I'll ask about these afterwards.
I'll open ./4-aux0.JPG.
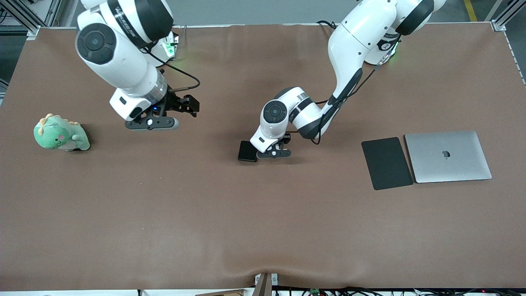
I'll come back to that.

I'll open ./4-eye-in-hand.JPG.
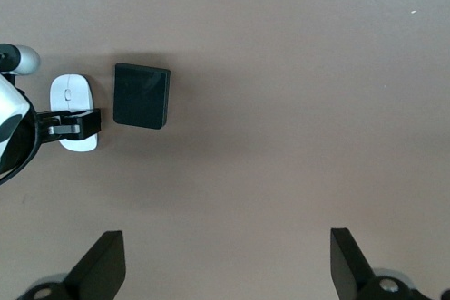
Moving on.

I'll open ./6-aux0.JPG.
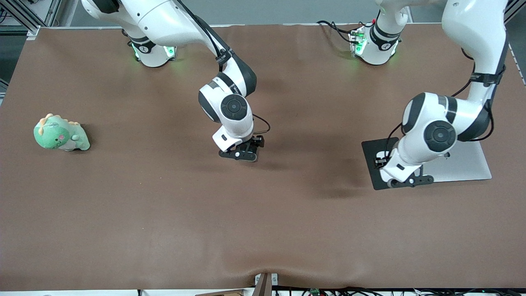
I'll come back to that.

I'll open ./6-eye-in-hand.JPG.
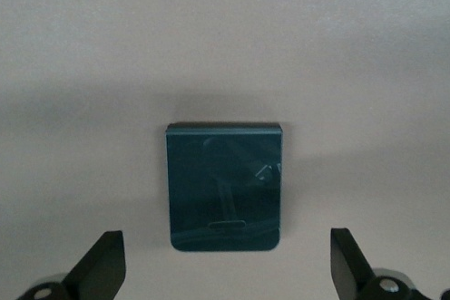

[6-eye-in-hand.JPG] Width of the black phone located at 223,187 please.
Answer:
roughly 2.7 inches
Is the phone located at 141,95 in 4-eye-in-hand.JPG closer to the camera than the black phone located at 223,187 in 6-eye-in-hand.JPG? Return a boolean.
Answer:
false
